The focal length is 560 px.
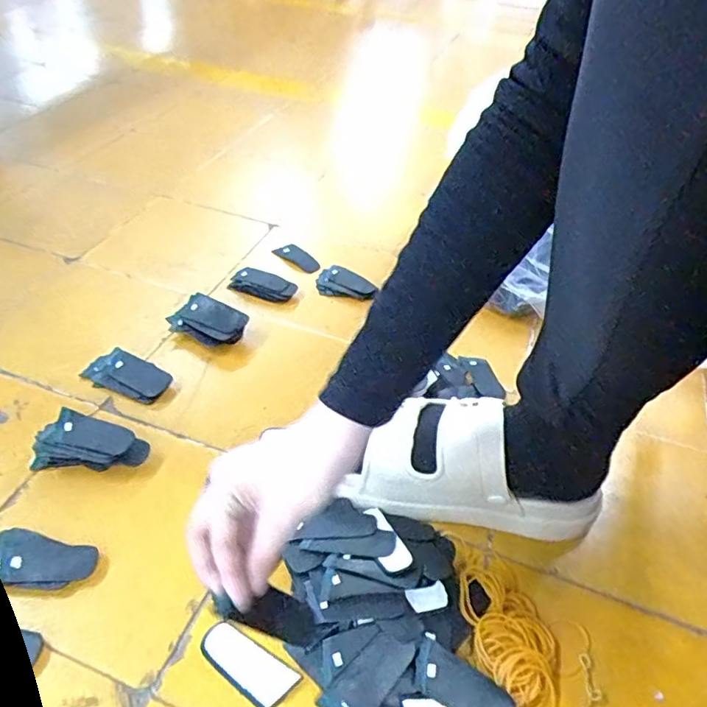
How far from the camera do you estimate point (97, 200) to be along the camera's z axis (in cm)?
88.6

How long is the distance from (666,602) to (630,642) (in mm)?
53

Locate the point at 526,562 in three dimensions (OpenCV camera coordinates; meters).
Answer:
(0.147, 0.177, 0.477)

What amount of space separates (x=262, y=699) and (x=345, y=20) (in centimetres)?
197.5

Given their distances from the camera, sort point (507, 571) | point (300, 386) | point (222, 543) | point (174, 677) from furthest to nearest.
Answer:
point (300, 386) → point (507, 571) → point (174, 677) → point (222, 543)

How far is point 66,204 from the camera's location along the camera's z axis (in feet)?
2.864

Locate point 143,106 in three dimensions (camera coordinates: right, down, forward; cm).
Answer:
(-43.5, -51.1, 116.3)

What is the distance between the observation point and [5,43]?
1394 mm

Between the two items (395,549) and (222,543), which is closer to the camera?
(222,543)

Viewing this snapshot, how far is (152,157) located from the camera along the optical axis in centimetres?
104.0

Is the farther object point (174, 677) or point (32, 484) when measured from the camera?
point (32, 484)

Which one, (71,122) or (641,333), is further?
(71,122)

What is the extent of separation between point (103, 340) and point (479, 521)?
440 millimetres

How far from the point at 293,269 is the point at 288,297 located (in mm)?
71

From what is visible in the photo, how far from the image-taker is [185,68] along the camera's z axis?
137.2 centimetres

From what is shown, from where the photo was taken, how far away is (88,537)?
460 mm

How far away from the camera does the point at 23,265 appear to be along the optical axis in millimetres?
725

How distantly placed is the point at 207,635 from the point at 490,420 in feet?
0.882

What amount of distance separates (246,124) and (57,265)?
67.1 centimetres

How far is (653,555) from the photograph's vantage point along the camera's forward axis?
49.3 cm

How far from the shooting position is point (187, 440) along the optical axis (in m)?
0.543

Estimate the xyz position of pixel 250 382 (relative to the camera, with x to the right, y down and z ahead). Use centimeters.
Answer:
(-11.2, 3.2, 60.9)

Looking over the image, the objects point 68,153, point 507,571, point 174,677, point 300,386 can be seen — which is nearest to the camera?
point 174,677
